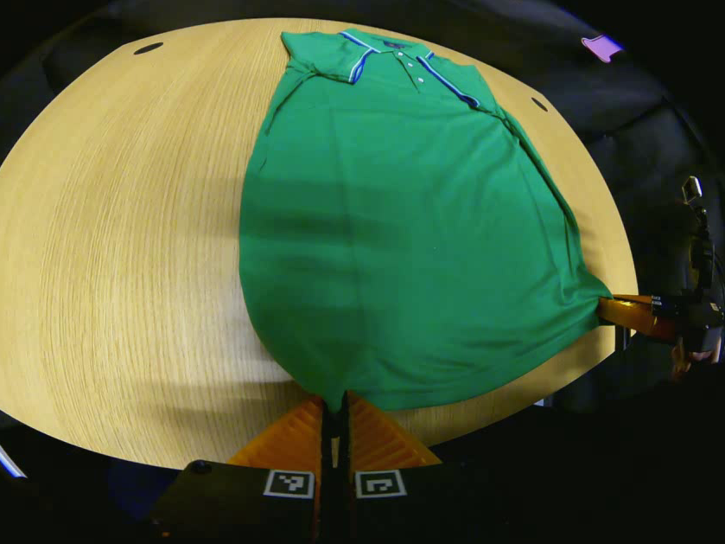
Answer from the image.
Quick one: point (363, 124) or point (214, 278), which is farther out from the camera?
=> Point (363, 124)
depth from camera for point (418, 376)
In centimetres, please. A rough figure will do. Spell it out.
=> Seventeen centimetres
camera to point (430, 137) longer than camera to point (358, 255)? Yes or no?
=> Yes
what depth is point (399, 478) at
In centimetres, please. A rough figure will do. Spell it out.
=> Six centimetres
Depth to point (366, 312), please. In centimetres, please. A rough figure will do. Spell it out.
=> Seventeen centimetres
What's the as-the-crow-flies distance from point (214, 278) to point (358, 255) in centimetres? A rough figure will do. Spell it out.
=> Nine centimetres
